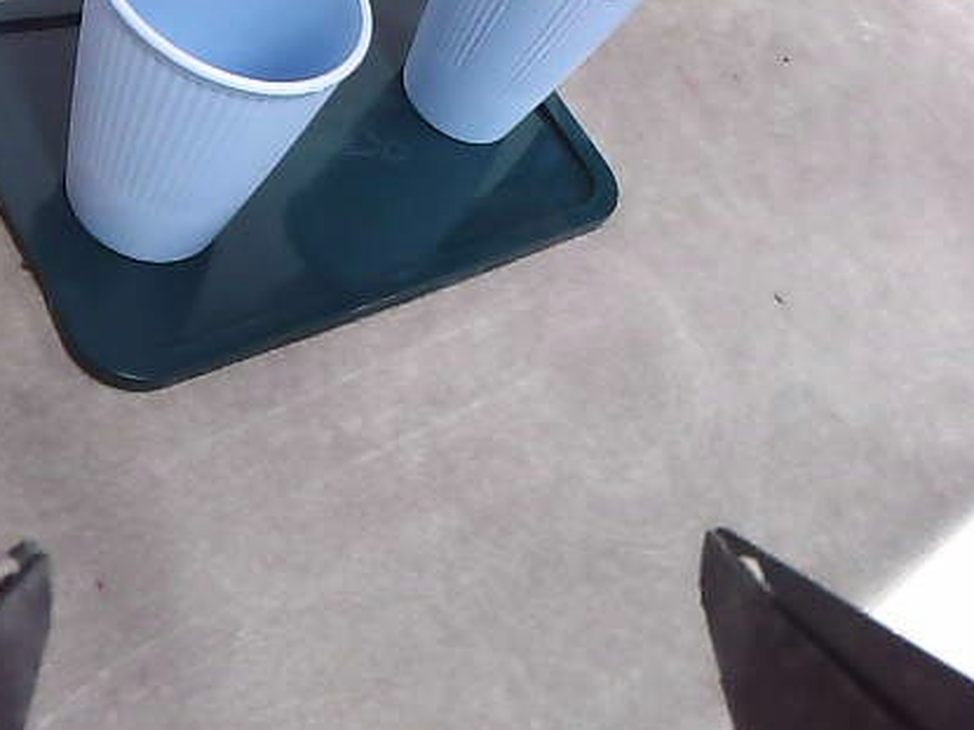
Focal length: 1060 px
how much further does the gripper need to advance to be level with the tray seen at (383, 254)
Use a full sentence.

The approach depth from the fingertips to the tray seen at (383, 254) is about 11.7 inches.

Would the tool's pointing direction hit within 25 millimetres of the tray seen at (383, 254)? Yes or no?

No.

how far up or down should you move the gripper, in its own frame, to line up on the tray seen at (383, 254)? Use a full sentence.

In the tool frame, the vertical correction needed to align with the tray seen at (383, 254) is 2.2 inches down.

